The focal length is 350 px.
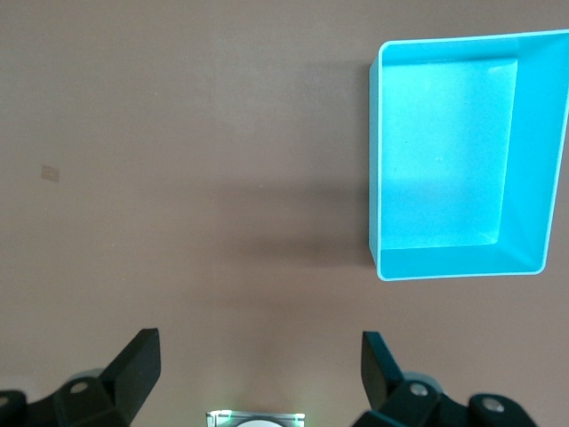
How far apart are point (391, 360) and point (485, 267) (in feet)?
1.526

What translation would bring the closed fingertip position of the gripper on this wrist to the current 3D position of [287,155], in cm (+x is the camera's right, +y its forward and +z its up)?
(1.2, 39.3, 15.6)

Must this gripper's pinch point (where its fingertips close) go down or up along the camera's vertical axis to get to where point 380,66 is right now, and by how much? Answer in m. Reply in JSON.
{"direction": "up", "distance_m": 0.252}

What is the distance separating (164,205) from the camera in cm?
58.1

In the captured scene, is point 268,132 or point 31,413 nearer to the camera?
point 31,413

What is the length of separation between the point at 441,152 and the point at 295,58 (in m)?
0.274

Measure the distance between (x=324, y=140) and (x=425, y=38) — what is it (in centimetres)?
20.9

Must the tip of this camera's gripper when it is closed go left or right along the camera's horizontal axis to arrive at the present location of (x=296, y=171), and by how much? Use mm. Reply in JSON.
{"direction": "right", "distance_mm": 27}

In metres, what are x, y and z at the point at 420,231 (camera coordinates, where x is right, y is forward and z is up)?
(0.228, 0.582, -0.029)

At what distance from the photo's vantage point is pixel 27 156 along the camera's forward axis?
564 mm

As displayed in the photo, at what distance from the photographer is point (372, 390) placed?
0.422 feet

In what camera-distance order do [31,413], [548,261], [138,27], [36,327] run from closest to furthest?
[31,413] → [138,27] → [548,261] → [36,327]

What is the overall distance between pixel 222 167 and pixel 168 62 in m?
0.179

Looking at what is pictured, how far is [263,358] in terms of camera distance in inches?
25.59

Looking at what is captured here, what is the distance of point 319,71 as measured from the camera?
20.64 inches

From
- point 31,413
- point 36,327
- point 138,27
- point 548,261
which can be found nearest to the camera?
point 31,413

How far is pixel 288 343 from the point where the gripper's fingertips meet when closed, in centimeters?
51.1

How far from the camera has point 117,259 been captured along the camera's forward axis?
606mm

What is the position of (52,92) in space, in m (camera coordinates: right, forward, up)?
(-0.370, 0.538, 0.193)

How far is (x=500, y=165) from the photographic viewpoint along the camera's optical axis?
55.3 centimetres

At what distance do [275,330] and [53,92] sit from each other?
54.4 centimetres

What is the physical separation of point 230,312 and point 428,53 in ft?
1.722

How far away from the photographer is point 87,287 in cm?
62.1

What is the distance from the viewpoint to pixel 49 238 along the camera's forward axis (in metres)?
0.599

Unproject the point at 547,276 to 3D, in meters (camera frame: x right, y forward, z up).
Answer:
(0.458, 0.599, -0.108)

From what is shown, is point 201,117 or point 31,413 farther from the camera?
point 201,117

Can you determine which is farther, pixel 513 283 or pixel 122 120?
pixel 513 283
